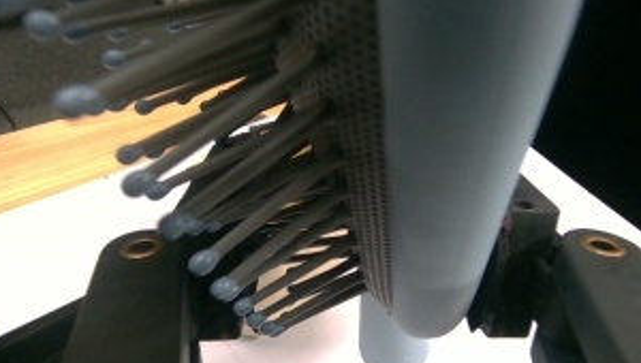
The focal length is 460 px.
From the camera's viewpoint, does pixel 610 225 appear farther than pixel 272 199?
Yes

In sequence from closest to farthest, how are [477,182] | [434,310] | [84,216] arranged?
[477,182]
[434,310]
[84,216]

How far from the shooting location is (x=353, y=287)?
0.090m

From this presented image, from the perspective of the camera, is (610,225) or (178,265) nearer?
(178,265)

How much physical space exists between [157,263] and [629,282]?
0.240ft

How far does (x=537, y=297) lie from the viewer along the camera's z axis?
86 mm

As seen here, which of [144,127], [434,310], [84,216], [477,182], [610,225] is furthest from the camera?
[610,225]

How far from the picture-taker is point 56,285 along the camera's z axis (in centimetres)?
29.9

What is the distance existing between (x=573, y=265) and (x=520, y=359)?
31.1cm

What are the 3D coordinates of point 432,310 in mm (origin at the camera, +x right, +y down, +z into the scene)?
(20, 23, 83)

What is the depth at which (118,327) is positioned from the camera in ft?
0.200

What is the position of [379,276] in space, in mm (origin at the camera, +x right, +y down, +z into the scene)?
(10, 17, 82)

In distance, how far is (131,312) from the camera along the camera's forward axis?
0.064 metres

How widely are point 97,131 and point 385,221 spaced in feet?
1.353

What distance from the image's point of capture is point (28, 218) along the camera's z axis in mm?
326

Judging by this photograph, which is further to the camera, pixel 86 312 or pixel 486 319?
pixel 486 319

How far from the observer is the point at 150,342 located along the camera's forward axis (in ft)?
0.192

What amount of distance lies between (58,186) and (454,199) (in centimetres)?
38.5

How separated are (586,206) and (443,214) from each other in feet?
1.617

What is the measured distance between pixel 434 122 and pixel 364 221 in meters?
0.025

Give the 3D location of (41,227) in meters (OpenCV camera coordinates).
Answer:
(-0.197, 0.032, 0.325)

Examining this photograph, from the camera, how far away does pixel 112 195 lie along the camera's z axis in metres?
0.355

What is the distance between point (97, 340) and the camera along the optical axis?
0.059 meters
